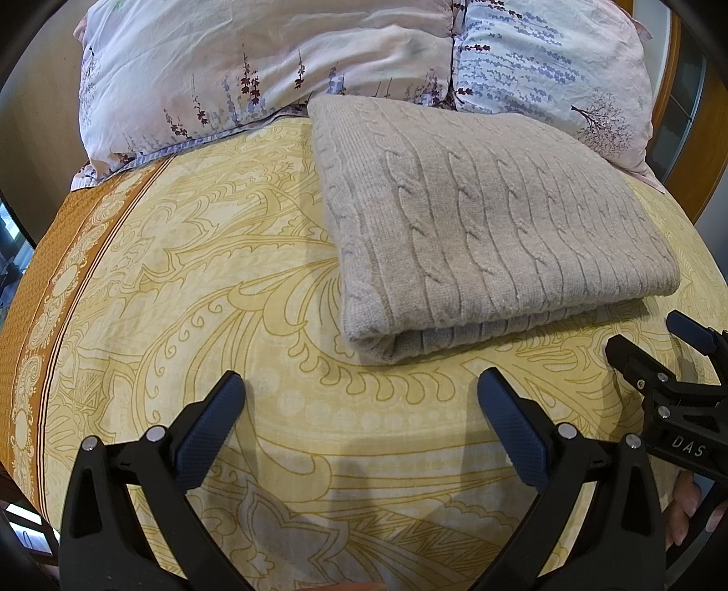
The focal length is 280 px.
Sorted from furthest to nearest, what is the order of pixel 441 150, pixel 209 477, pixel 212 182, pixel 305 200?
pixel 212 182, pixel 305 200, pixel 441 150, pixel 209 477

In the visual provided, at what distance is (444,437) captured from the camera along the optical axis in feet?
0.324

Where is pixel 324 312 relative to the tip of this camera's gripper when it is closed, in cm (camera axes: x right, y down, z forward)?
(-1.8, -2.7, 0.1)

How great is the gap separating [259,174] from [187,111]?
0.508 ft

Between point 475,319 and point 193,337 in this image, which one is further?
point 193,337

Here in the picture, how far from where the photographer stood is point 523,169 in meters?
0.116

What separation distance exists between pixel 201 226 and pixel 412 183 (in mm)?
150

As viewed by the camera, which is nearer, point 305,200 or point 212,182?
point 305,200

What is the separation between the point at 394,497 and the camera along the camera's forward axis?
86 mm

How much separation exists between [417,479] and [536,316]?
8.9 centimetres

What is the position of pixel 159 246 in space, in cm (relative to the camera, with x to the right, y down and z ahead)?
(-14.6, -3.6, 15.9)

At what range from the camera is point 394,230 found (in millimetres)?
97

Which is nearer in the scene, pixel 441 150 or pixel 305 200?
pixel 441 150

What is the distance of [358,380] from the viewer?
113 mm

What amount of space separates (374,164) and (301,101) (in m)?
0.232

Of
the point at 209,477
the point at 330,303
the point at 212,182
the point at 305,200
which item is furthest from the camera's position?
the point at 212,182

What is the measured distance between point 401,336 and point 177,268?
0.142 metres

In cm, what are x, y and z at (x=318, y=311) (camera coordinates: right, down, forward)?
(-2.1, 0.7, 13.2)

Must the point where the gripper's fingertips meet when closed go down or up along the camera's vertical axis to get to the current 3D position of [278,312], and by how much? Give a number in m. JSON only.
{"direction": "up", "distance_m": 0.027}

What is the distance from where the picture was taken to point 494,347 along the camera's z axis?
12.1 centimetres

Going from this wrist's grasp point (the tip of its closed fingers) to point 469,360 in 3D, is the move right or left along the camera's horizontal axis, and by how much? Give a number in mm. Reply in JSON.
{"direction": "right", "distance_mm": 48}

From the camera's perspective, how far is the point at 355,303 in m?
0.090

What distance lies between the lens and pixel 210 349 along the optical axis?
4.68 inches

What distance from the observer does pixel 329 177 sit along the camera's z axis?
0.392 ft

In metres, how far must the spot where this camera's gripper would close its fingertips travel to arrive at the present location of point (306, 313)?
0.037

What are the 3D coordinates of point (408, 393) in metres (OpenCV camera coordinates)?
(0.019, 0.040, 0.110)
